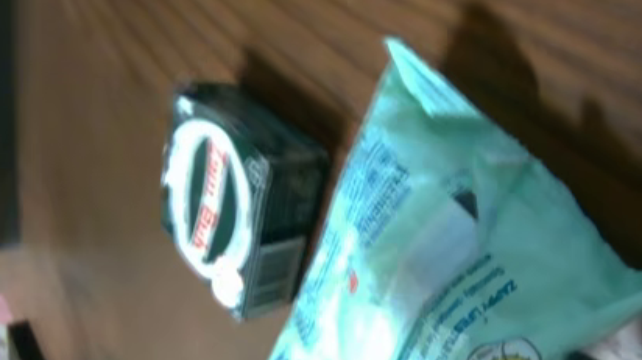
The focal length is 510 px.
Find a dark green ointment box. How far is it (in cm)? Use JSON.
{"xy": [245, 167], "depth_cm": 15.5}
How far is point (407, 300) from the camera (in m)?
0.100
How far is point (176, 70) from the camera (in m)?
0.227
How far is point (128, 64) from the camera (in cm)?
26.5
